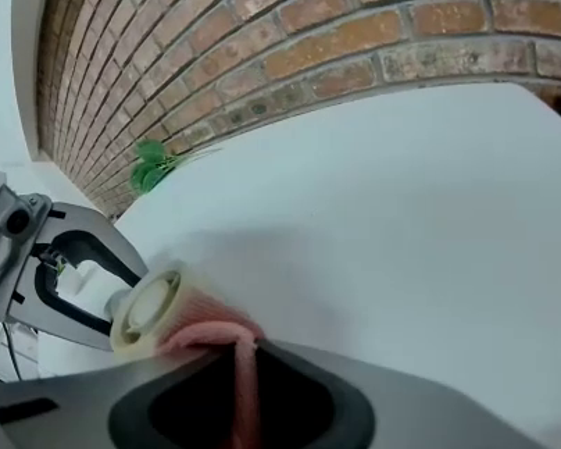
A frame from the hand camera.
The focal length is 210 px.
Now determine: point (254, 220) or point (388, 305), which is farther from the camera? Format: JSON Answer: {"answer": "point (254, 220)"}
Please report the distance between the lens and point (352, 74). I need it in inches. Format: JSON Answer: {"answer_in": 11.5}
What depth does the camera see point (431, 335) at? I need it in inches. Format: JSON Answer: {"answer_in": 3.2}
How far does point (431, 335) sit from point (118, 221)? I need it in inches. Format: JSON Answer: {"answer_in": 23.2}
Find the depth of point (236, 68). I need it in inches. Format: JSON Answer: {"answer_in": 13.5}
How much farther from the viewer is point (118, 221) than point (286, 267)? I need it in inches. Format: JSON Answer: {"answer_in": 11.2}
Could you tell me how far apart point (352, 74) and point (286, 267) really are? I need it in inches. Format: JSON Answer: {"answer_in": 12.8}
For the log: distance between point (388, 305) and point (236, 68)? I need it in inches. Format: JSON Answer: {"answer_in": 17.1}
